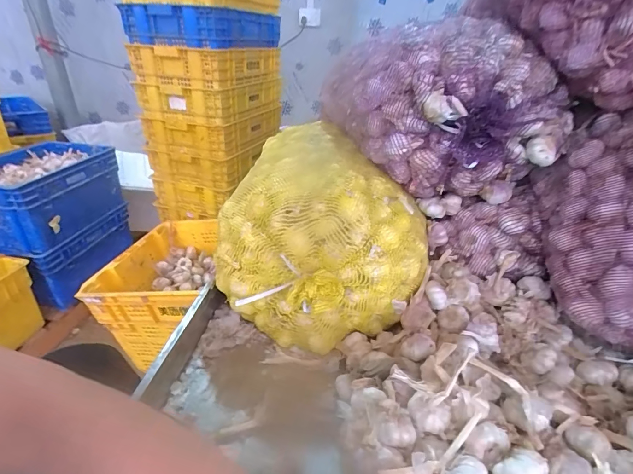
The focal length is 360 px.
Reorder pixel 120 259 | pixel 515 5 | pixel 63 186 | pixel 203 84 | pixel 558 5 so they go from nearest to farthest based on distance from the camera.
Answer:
pixel 558 5, pixel 515 5, pixel 120 259, pixel 203 84, pixel 63 186

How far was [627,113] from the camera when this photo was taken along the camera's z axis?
0.50m

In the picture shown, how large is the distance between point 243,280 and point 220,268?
0.05 m

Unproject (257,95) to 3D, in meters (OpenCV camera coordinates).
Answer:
(-0.297, -0.712, 1.817)

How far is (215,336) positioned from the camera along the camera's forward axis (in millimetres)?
591

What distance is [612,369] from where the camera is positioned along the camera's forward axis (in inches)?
18.68

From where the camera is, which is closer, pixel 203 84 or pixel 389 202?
pixel 389 202

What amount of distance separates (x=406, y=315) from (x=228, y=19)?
49.91 inches

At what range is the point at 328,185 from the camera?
0.55 metres

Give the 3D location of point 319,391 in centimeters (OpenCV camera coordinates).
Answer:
(0.5, 22.2, 51.6)

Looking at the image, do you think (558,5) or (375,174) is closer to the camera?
(558,5)

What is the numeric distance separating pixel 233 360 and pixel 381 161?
397 millimetres

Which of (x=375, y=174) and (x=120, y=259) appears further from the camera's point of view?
(x=120, y=259)

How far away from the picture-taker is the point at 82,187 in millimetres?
1771

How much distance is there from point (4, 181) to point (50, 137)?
88.5 cm

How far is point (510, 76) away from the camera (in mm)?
488

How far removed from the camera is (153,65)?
56.87 inches

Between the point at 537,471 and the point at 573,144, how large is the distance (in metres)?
0.45

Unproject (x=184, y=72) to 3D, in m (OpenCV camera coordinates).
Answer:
(-0.527, -0.656, 1.441)

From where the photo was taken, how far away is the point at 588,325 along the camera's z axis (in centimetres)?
48.2

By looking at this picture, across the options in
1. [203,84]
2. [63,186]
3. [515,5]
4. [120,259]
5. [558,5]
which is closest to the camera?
[558,5]

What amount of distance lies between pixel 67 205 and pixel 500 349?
1.86 metres

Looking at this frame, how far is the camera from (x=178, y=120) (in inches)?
59.76
